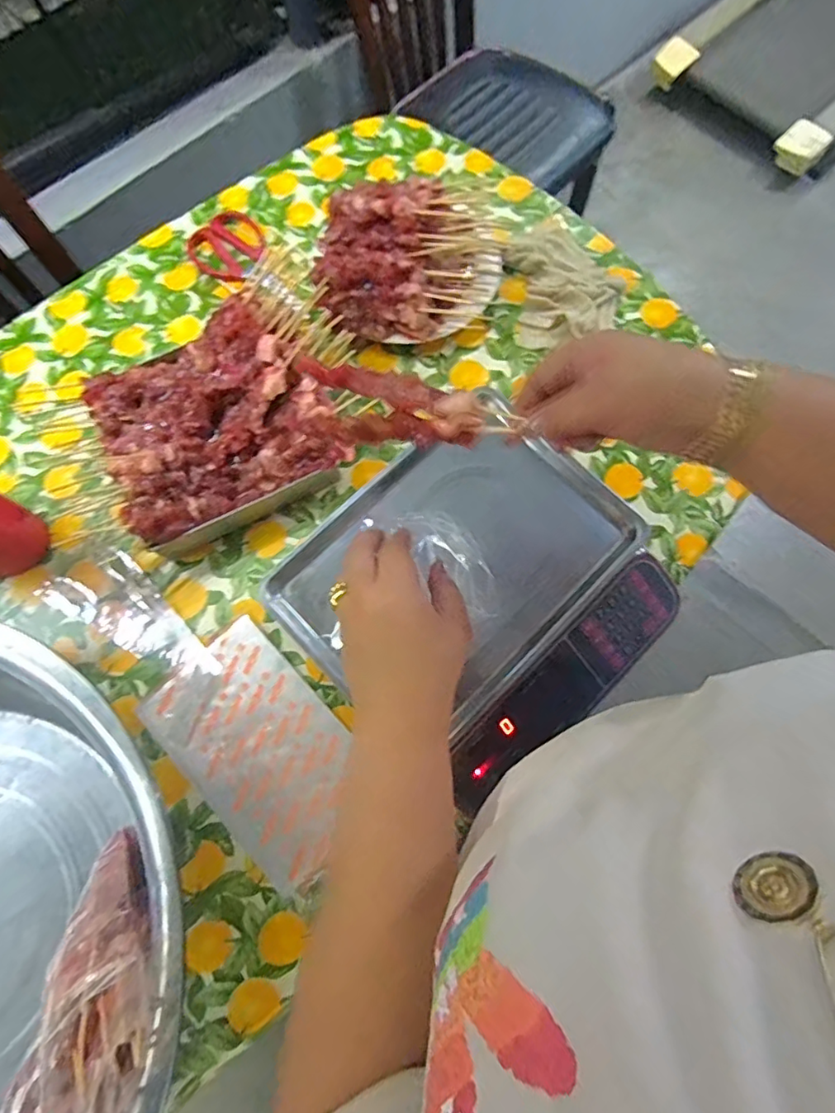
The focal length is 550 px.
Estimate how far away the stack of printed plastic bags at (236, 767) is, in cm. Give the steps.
Edges: (157, 688), (320, 874)
Physical span ≈ 26.4 cm
Span in pixels = √((320 - 157)² + (874 - 688)²) = 247 px
Depth = focal length · physical span / span in pixels = 550 · 26.4 / 247 = 58.8 cm
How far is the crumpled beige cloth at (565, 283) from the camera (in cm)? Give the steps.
Edges: (556, 216), (555, 348)
Physical span ≈ 17.9 cm
Span in pixels = √((556 - 555)² + (348 - 216)²) = 132 px
Depth = focal length · physical span / span in pixels = 550 · 17.9 / 132 = 74.6 cm
